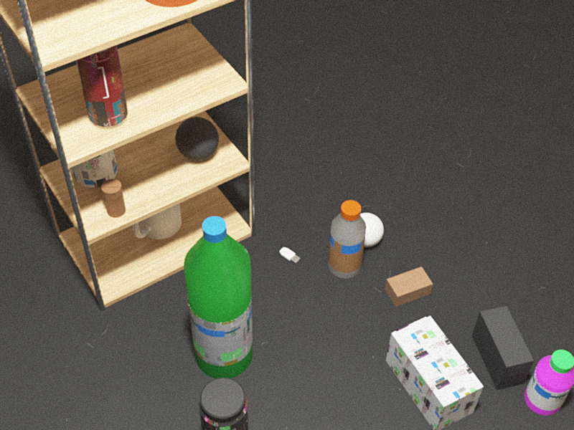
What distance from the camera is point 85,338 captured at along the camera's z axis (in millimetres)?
1335

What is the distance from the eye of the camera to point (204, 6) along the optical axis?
1.067m

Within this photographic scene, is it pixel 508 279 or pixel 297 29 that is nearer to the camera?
pixel 508 279

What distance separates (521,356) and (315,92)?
69.3 cm

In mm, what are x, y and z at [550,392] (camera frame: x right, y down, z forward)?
(370, 249, 1215)

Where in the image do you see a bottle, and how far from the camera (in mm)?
(550, 383), 1205 mm

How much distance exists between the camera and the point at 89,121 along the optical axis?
45.83 inches

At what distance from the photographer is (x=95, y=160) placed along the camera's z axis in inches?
49.41

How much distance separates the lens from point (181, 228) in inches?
57.66

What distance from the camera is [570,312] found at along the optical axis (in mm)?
1381

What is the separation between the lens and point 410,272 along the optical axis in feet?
4.555

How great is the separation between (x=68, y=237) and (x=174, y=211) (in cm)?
18.8

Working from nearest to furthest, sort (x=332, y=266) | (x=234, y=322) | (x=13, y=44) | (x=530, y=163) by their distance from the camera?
(x=234, y=322), (x=332, y=266), (x=530, y=163), (x=13, y=44)

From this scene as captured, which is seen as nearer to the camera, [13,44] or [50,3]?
[50,3]

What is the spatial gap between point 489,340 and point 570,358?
0.408ft

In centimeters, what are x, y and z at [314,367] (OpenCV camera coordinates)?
(4.2, 23.0, 130.9)

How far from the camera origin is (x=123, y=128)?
3.794 ft

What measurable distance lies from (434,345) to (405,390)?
3.61 inches
